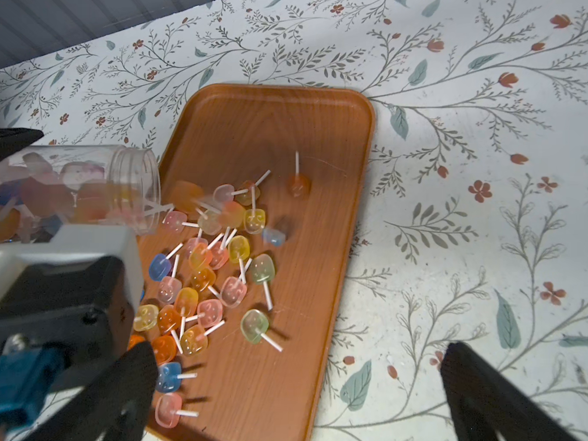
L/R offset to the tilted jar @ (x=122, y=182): left 102 mm
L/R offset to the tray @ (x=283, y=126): left 24 mm
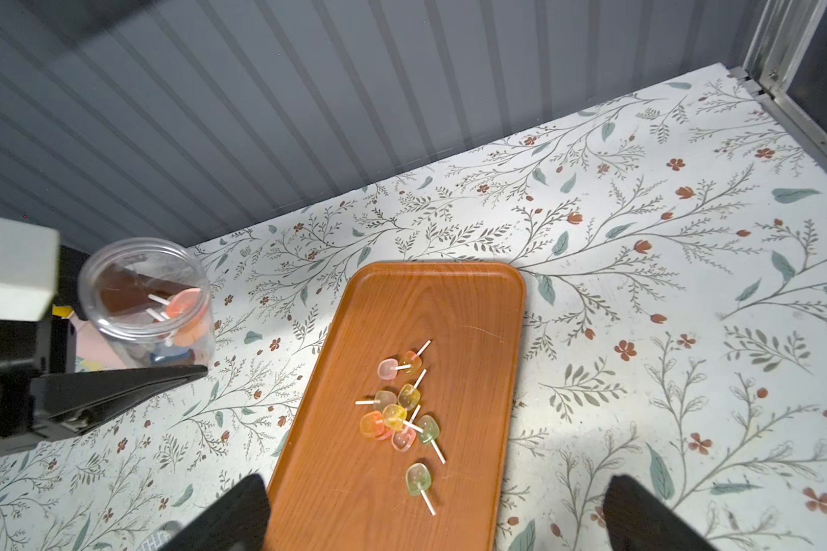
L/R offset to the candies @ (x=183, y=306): left 146 mm
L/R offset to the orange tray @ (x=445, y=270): right 1 mm
